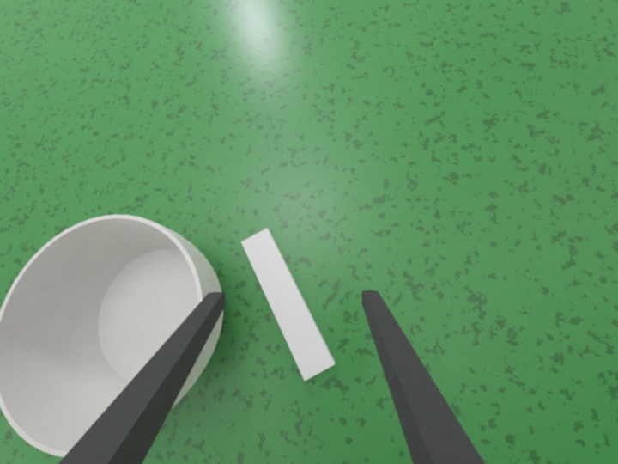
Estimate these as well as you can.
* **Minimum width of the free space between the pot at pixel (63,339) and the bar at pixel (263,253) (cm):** 2.1 cm
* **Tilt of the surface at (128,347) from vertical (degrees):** 90 deg
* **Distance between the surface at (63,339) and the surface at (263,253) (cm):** 12.5 cm
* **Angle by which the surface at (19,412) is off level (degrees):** 89 deg
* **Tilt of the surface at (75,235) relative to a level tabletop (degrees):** 88 deg
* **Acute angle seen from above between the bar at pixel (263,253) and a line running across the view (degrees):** 62 deg
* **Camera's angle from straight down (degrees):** 14 deg
